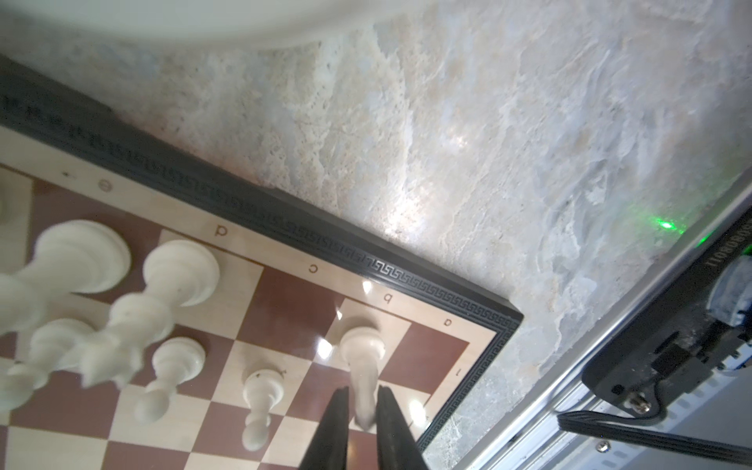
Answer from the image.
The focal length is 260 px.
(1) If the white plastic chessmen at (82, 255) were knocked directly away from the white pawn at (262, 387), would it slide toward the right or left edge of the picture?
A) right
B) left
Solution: B) left
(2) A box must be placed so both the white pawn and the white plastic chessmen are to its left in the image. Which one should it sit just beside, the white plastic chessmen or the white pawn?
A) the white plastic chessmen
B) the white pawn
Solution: B) the white pawn
